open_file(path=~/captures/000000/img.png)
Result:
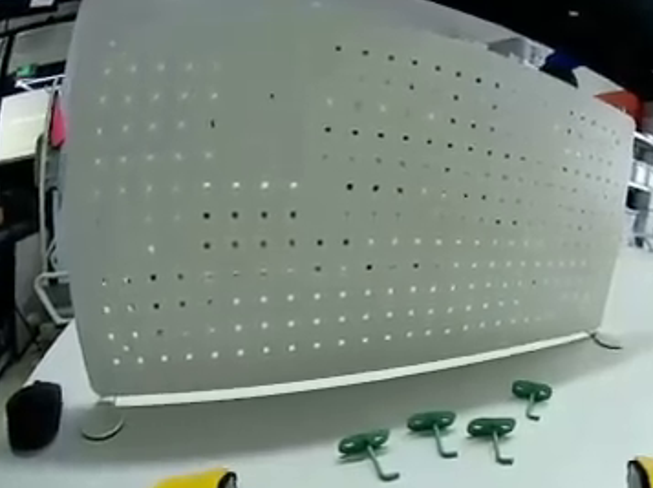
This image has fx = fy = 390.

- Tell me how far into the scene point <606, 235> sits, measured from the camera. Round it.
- 19 inches
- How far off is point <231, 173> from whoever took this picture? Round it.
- 13 inches
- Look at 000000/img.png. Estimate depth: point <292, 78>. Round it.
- 13 inches
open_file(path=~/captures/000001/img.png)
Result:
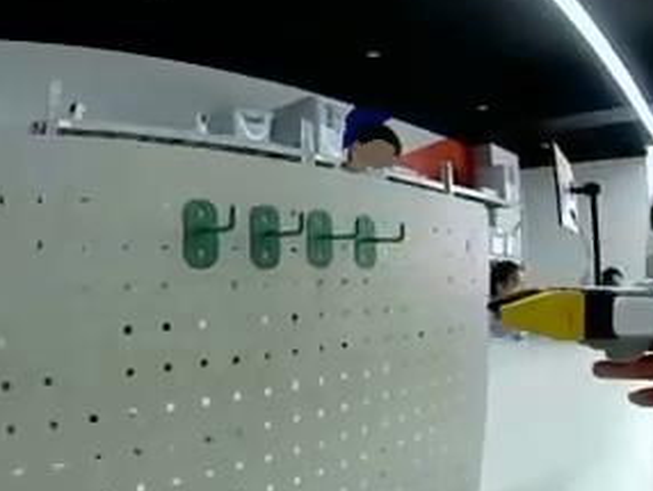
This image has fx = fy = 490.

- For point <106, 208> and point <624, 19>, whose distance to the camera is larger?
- Point <624, 19>
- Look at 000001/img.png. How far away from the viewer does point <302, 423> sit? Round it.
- 14 inches
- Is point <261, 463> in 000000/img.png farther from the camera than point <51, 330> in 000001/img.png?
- Yes
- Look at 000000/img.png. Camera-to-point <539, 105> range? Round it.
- 15 inches
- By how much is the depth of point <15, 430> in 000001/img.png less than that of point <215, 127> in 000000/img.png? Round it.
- 4 inches
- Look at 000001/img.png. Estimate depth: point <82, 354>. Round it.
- 10 inches
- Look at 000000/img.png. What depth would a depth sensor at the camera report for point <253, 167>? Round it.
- 13 inches
